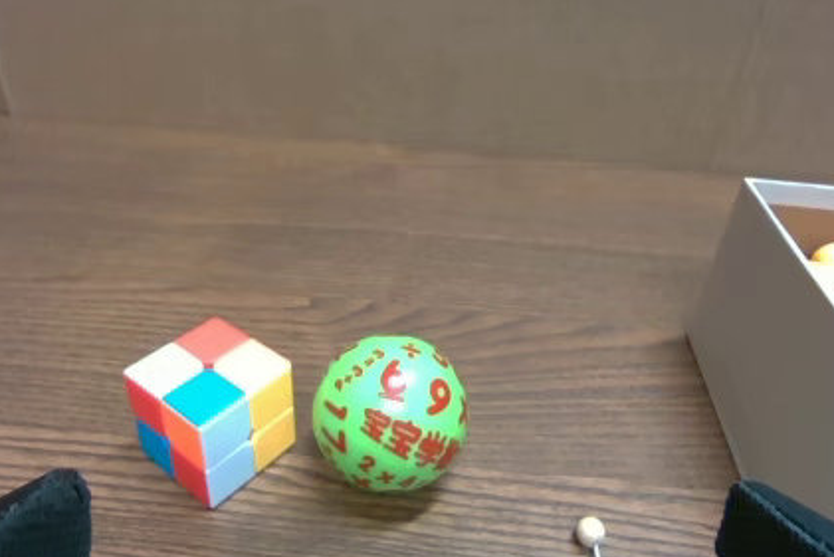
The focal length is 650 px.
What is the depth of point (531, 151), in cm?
59.4
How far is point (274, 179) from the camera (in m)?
0.53
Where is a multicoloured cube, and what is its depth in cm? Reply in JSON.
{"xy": [212, 383], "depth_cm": 26.1}
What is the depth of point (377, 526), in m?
0.27
